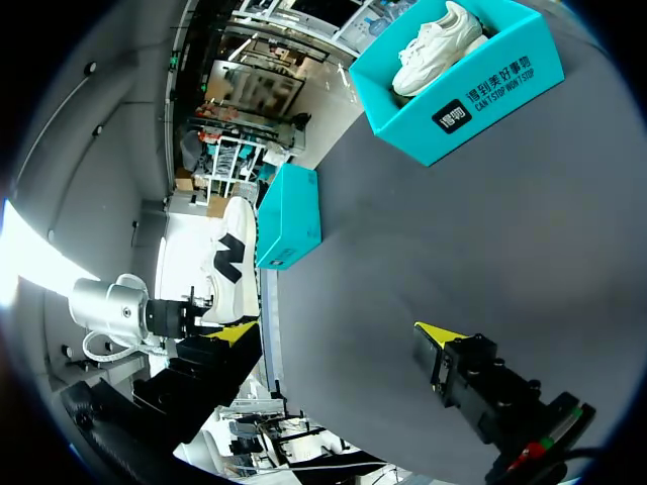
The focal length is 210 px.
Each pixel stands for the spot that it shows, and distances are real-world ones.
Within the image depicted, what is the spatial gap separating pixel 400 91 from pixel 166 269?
16.834ft

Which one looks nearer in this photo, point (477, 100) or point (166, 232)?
point (477, 100)

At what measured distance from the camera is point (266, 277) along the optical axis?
135.2 centimetres

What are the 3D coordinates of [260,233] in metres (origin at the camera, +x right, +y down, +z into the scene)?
(-0.365, -0.071, 0.958)

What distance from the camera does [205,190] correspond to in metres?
4.324

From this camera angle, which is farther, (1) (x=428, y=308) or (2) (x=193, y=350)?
(1) (x=428, y=308)

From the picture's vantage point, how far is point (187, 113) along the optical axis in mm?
2152

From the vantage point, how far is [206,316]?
335mm

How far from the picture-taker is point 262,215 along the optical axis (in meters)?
0.992

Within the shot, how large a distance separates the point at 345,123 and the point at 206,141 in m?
2.250

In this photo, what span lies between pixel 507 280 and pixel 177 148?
5.354 m

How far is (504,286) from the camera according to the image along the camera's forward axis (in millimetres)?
228

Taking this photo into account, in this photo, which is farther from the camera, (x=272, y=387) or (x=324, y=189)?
(x=272, y=387)

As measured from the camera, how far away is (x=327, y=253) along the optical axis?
2.134ft

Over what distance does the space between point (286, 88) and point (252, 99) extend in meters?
0.898

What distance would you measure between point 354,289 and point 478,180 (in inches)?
14.73

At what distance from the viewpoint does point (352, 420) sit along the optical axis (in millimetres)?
451

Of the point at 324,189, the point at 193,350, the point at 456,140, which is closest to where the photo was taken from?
the point at 193,350

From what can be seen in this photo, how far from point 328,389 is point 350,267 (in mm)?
405

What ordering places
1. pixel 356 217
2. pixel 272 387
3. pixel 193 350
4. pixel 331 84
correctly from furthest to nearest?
pixel 331 84, pixel 272 387, pixel 356 217, pixel 193 350

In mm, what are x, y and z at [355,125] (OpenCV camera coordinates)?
(56, -389, 590)

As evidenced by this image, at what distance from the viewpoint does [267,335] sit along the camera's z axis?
4.153ft

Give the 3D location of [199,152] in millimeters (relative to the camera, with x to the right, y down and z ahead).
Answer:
(-2265, -1592, 2689)
